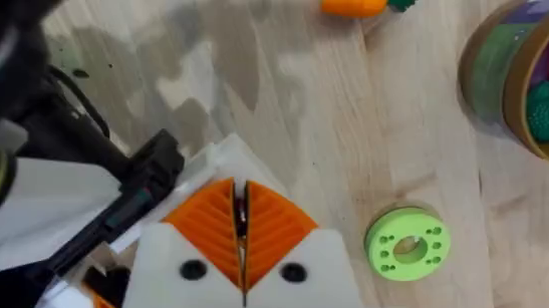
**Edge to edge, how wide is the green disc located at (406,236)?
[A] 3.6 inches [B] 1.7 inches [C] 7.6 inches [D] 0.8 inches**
A

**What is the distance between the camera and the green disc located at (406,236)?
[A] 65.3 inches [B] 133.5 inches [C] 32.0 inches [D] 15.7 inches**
D

